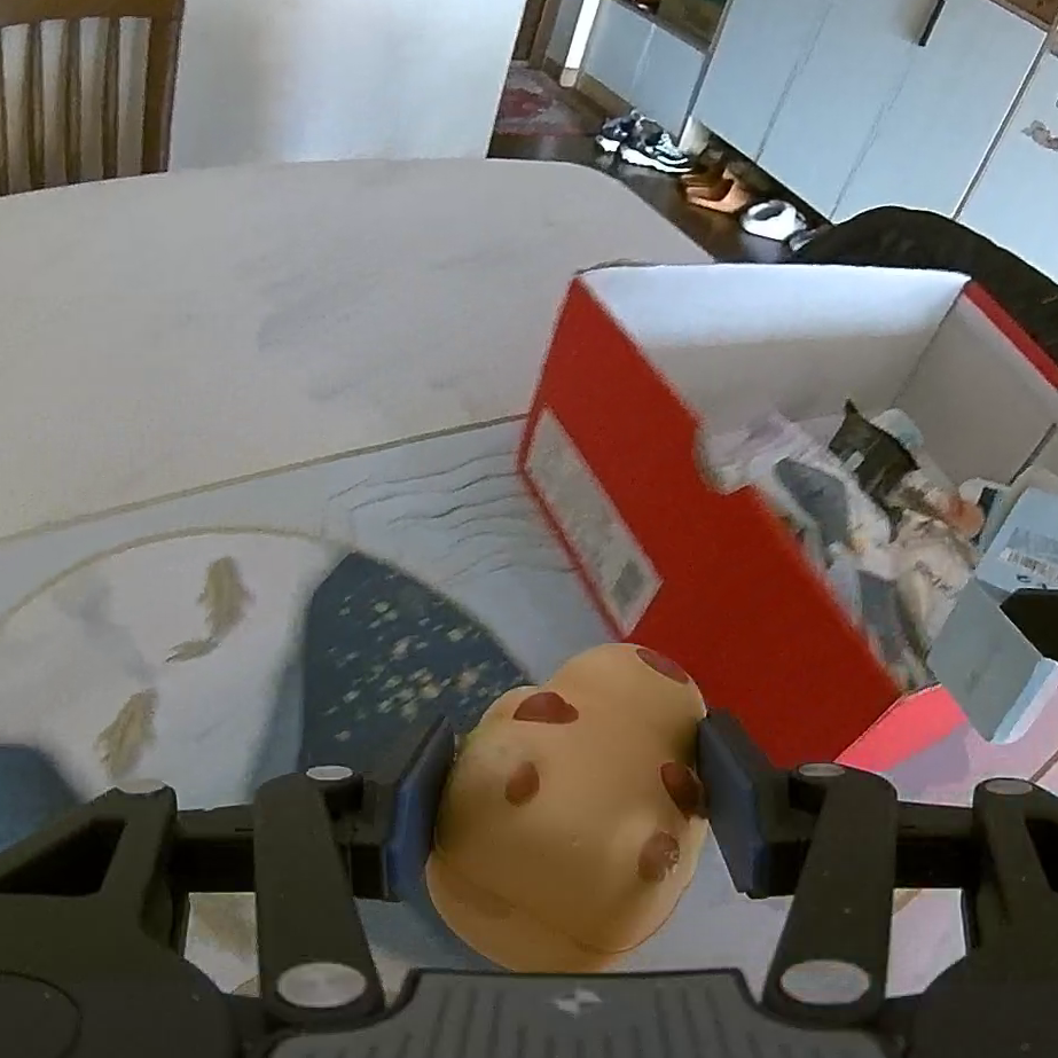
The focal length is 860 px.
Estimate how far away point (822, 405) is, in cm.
49.5
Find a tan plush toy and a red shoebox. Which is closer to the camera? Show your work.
Tan plush toy: pixel (573, 825), depth ~ 11.8 cm
Red shoebox: pixel (695, 609), depth ~ 31.0 cm
Depths: 11.8 < 31.0
Closer: tan plush toy
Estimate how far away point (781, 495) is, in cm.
32.4
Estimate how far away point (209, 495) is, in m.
0.348
